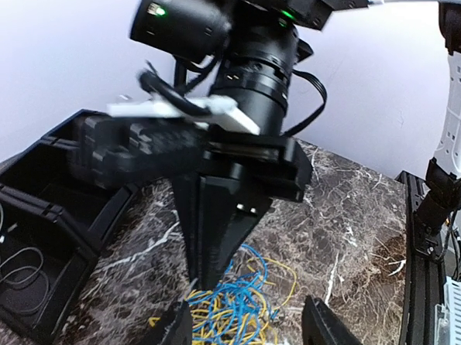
[request] Would rotating the camera to the left push the black three-compartment tray @ (57,215) further from the centre of view?
[reply] no
[request] If the camera image were mistakenly flipped horizontally, would the marble @ (342,238) appear to the left or right of the gripper?
[reply] left
